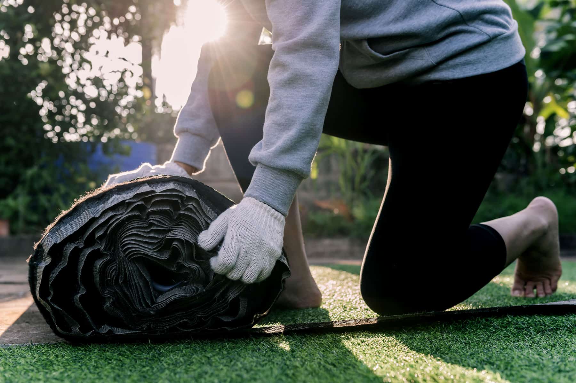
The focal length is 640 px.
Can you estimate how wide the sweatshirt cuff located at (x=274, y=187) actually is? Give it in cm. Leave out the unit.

8.5

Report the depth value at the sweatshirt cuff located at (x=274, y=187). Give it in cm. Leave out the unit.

119.5

